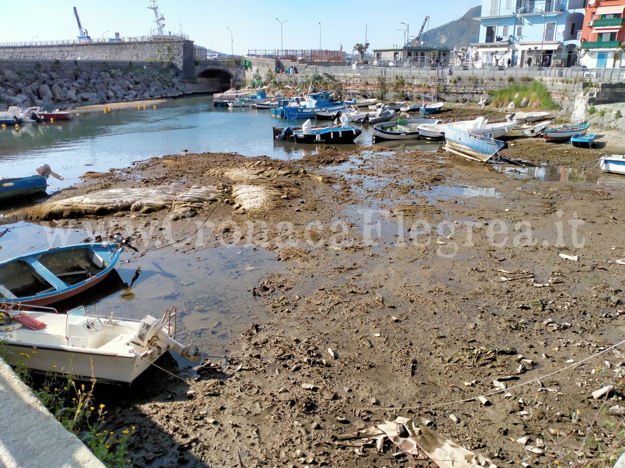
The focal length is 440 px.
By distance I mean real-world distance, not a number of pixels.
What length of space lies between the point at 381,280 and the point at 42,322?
263 inches

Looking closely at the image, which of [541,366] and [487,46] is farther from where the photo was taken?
[487,46]

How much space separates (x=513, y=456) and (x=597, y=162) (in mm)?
19150

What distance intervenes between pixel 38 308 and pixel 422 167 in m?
17.0

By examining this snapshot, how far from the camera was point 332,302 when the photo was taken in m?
9.17

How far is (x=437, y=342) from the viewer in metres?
7.68

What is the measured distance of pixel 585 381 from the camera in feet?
21.1

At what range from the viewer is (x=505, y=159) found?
21656 millimetres

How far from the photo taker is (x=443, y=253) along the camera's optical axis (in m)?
11.4

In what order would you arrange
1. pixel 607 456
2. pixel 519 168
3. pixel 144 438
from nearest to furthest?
pixel 607 456, pixel 144 438, pixel 519 168

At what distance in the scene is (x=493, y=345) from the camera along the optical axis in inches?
295

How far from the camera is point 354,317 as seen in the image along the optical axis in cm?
858

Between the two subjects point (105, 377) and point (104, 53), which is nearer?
point (105, 377)

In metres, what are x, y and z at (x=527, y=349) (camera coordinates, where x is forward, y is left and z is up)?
(7.33, -3.55, -1.92)

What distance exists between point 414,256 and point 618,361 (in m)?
5.14

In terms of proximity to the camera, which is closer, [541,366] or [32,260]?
[541,366]

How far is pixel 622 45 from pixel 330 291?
1580 inches

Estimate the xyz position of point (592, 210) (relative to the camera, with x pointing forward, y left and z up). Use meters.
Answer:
(14.26, -9.01, 0.77)

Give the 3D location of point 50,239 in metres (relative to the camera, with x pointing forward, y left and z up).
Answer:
(13.45, 7.93, -0.17)

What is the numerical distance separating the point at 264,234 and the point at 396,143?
1800 centimetres

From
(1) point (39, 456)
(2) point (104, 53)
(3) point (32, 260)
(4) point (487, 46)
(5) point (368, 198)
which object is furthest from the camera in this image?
(2) point (104, 53)

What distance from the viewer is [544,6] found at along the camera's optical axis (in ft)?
154

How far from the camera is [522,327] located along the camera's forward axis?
796 centimetres
